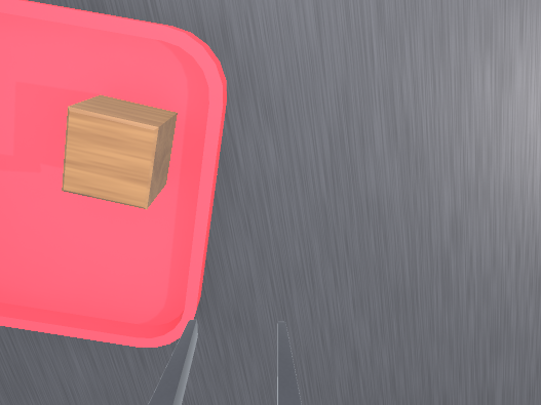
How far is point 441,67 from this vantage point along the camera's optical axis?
216 mm

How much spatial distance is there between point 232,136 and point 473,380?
0.691 ft

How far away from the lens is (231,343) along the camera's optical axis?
0.28 metres

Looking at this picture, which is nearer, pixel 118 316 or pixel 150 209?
pixel 150 209

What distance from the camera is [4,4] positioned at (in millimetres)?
198

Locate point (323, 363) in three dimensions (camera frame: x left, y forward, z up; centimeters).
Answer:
(-3.3, 28.1, -9.9)

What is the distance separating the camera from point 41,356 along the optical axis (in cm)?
28.5

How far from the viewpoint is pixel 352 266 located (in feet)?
0.84

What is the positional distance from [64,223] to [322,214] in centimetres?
14.2

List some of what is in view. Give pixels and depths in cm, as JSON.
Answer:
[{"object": "tray", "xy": [15, 167], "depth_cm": 23.8}, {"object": "cube", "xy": [117, 151], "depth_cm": 19.3}]

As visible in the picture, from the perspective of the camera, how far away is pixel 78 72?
0.718 feet

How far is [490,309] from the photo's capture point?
0.865 feet

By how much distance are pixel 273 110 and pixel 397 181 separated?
7.5 cm

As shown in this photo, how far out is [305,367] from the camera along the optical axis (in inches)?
11.12

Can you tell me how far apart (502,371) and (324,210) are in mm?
154

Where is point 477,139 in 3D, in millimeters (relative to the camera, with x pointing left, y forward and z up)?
(-105, 228, 32)

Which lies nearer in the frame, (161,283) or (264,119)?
(264,119)

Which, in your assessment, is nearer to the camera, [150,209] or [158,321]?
[150,209]
